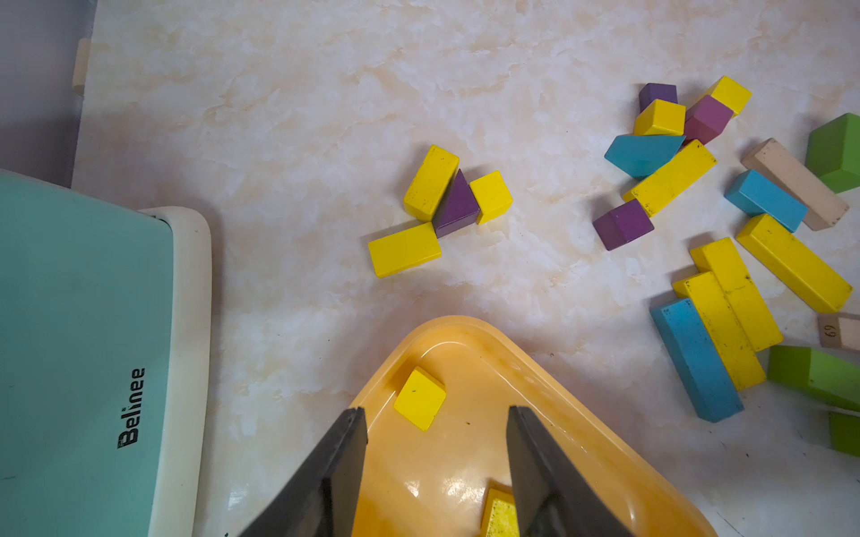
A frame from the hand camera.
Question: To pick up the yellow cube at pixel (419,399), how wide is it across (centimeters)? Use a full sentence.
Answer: The yellow cube at pixel (419,399) has a width of 3.0 centimeters.

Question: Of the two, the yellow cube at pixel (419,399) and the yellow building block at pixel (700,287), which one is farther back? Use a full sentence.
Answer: Of the yellow cube at pixel (419,399) and the yellow building block at pixel (700,287), the more remote from the camera is the yellow building block.

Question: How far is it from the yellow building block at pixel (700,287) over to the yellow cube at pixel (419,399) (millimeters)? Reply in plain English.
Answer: Straight-line distance, the yellow building block at pixel (700,287) to the yellow cube at pixel (419,399): 257 millimeters.

